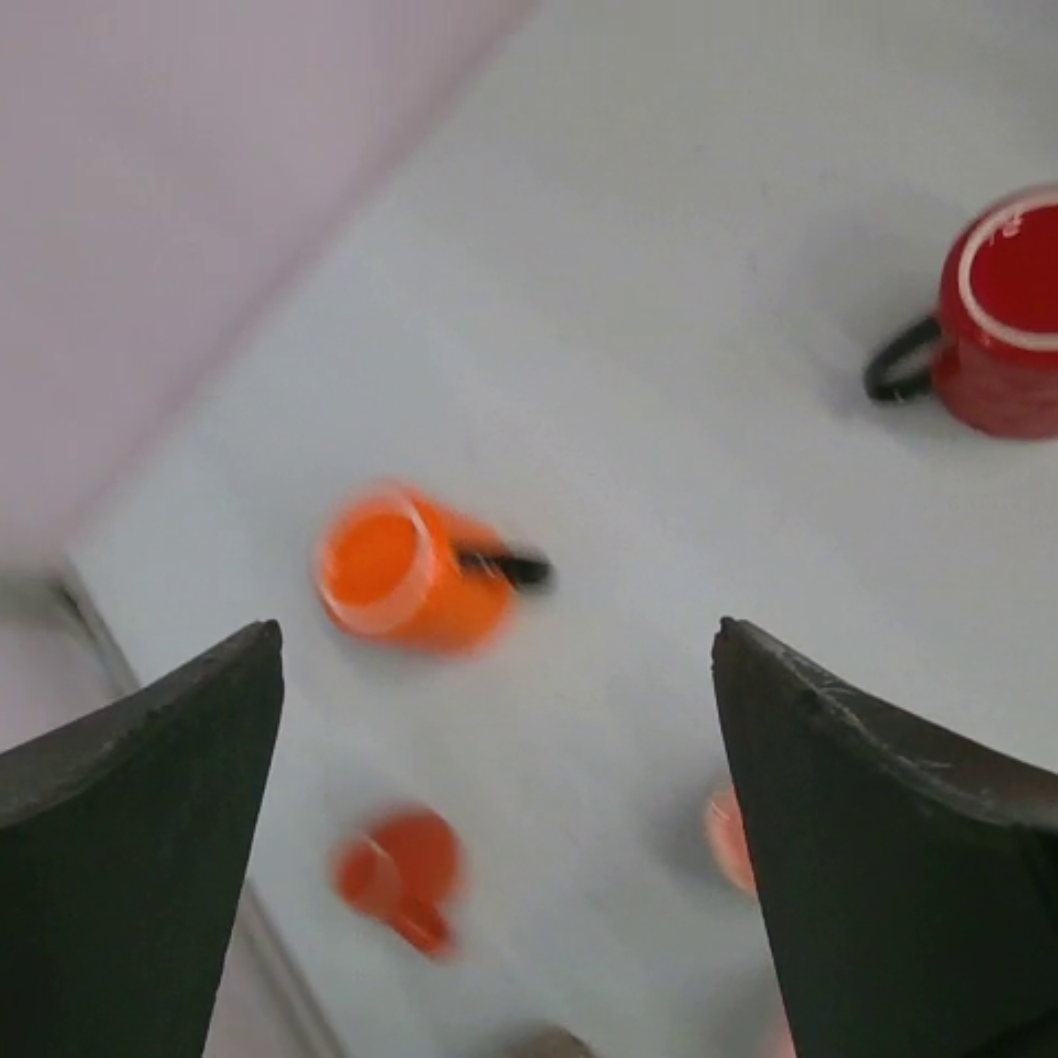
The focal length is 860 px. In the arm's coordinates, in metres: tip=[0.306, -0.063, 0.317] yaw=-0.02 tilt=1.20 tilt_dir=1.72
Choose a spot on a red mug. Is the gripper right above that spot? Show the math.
Red mug: pixel (1056, 281)
Spot straight below the gripper: (758, 732)
Offset right in the picture ≈ 0.143 m
Offset up in the picture ≈ 0.168 m
Picture right, in the arm's axes = (cos(yaw), sin(yaw)) = (cos(-0.02), sin(-0.02)) = (1.000, -0.020)
Picture up, in the arm's axes = (-sin(yaw), cos(yaw)) = (0.020, 1.000)
Move = offset right * picture right + offset up * picture up = 0.143 * (1.000, -0.020) + 0.168 * (0.020, 1.000) = (0.146, 0.165) m
Target = tip + move = (0.306, -0.063) + (0.146, 0.165) = (0.452, 0.102) m
Distance to move = sqrt(0.146^2 + 0.165^2) = 0.220 m
Lined up (within 0.02 m)? 0.220 >= 0.02, so no
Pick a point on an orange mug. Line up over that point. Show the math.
Orange mug: pixel (400, 871)
Spot straight below the gripper: (758, 732)
Offset right in the picture ≈ -0.179 m
Offset up in the picture ≈ -0.068 m
Picture right, in the arm's axes = (cos(yaw), sin(yaw)) = (cos(-0.02), sin(-0.02)) = (1.000, -0.020)
Picture up, in the arm's axes = (-sin(yaw), cos(yaw)) = (0.020, 1.000)
Move = offset right * picture right + offset up * picture up = -0.179 * (1.000, -0.020) + (-0.068) * (0.020, 1.000) = (-0.180, -0.064) m
Target = tip + move = (0.306, -0.063) + (-0.180, -0.064) = (0.126, -0.127) m
Distance to move = sqrt((-0.180)^2 + (-0.064)^2) = 0.191 m
Lined up to begin with (within 0.02 m)? 0.191 >= 0.02, so no
